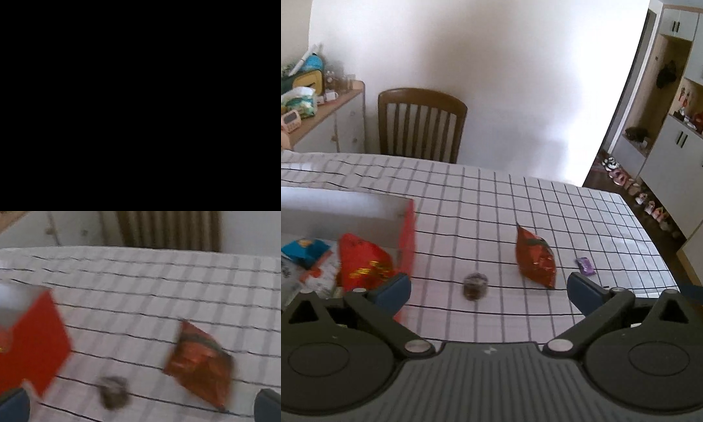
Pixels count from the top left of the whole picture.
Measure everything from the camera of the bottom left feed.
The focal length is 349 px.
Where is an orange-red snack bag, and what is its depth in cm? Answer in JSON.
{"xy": [199, 366], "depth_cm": 33.6}
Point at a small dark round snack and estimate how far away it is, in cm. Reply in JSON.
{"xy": [113, 392], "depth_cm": 36.8}
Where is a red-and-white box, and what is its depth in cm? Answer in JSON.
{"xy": [38, 352], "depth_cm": 39.6}
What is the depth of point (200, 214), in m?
1.112
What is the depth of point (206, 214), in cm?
111.0
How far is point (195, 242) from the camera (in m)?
1.203
